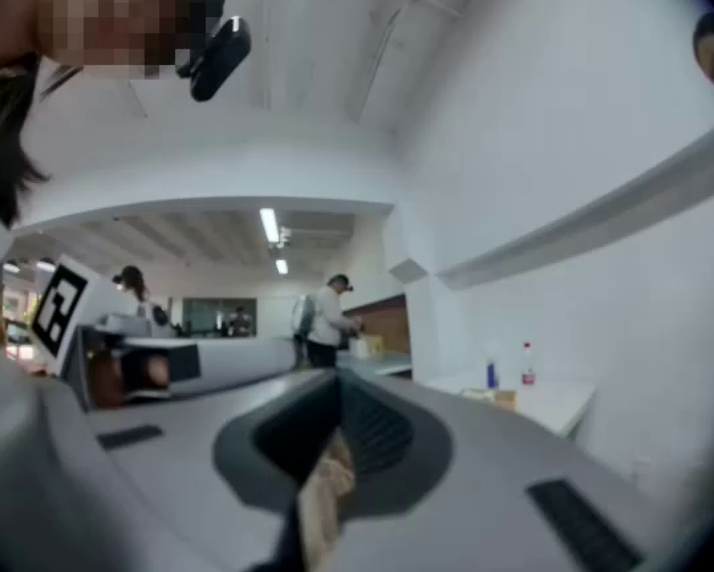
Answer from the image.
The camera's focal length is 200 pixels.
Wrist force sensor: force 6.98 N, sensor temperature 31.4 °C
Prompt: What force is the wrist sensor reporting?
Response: 6.98 N

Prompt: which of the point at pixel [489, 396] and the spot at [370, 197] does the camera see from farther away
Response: Farther: the spot at [370, 197]

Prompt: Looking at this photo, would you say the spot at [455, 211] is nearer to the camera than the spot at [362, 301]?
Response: Yes.

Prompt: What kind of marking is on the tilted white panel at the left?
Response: A black-and-white square marker pattern

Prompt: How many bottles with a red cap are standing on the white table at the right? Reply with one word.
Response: One

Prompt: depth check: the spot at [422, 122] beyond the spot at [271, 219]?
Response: No.

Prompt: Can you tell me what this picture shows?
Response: A wide-angle view over a grey gripper shows a white-walled room where a person in a cap and light top stands at a counter, with a few items on a white table to the right.

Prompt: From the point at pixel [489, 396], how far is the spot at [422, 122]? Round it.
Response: It comes to 1.9 m.

